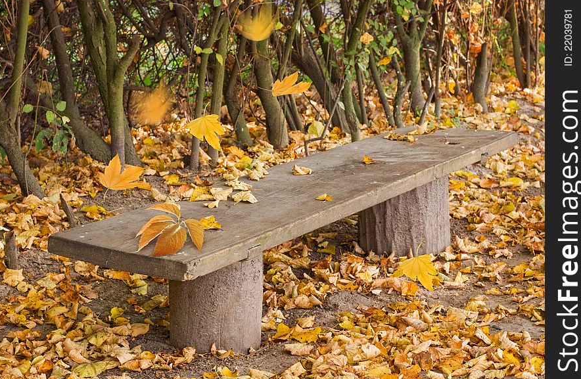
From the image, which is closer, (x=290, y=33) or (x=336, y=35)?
(x=290, y=33)

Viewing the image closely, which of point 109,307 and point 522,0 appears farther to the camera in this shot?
point 522,0

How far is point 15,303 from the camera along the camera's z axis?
10.3 ft

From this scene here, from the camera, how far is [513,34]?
667 centimetres

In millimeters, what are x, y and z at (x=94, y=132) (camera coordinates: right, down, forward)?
(-1129, -330, 4681)

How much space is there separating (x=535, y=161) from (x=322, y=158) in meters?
2.24

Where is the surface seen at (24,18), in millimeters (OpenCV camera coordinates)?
(-1258, -809, 3834)

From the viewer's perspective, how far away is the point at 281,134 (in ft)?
16.9

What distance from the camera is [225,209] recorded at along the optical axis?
2892 mm

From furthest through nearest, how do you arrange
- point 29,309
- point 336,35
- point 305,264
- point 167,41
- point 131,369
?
point 336,35
point 167,41
point 305,264
point 29,309
point 131,369

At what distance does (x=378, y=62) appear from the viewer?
5.82m

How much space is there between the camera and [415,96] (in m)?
6.08

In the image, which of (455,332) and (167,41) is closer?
(455,332)

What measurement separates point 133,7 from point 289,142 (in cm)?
129

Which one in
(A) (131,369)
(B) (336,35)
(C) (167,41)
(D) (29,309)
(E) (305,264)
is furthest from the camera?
(B) (336,35)

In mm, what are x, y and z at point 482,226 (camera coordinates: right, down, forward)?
(1014, 198, 4295)

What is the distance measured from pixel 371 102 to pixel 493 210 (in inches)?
79.2

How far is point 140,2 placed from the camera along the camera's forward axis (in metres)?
4.66

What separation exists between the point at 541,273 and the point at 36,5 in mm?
2943

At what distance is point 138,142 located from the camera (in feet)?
17.0

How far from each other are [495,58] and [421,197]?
404 centimetres

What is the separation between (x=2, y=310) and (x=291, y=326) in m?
1.09

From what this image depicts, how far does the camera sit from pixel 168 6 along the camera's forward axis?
15.6ft
